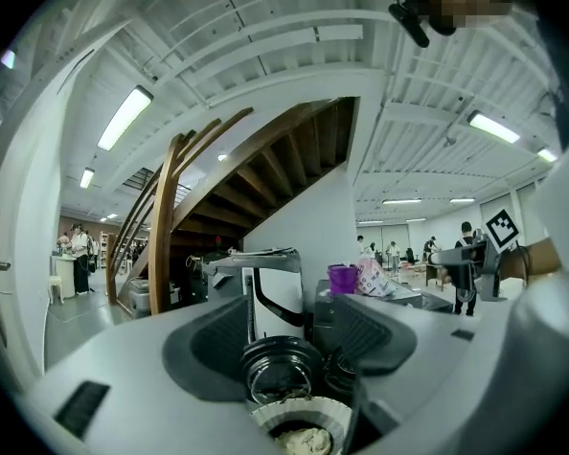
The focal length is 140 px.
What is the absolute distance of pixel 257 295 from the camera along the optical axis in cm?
85.5

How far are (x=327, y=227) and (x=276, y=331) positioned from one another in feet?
5.275

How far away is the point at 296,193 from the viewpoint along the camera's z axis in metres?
2.202

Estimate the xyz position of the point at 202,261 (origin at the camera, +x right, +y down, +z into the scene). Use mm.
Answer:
(-957, 393, 1545)

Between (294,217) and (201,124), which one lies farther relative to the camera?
(294,217)

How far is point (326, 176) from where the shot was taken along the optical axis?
2.161 meters

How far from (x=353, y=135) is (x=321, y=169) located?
2.563 ft

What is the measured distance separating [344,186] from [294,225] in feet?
3.299

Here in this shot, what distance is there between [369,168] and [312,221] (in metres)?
1.604

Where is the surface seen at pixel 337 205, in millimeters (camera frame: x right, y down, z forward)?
(811, -337, 2106)

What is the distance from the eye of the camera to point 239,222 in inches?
77.86

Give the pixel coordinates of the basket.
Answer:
(300,420)

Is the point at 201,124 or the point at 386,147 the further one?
the point at 386,147

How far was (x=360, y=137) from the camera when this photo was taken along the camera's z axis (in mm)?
1383

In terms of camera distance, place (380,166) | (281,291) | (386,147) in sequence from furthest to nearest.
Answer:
(380,166) > (386,147) > (281,291)

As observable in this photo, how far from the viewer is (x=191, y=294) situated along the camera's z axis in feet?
5.192

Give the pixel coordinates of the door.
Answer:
(282, 371)

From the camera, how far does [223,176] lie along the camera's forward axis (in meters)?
1.111

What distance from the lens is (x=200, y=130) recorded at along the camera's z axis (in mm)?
1269
